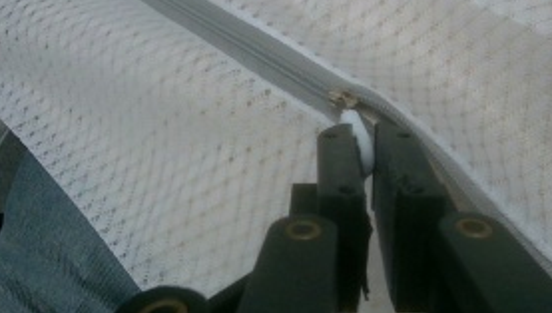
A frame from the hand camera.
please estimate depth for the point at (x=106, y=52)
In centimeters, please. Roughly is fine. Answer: 20 centimeters.
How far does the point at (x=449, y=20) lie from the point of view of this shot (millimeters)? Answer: 143 millimeters.
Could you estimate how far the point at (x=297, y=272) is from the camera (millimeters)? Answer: 62 millimeters.
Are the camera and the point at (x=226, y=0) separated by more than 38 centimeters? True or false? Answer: False.
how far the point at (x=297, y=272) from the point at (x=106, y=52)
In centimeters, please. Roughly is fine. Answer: 17 centimeters.
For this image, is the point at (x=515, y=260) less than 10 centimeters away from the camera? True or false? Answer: True.
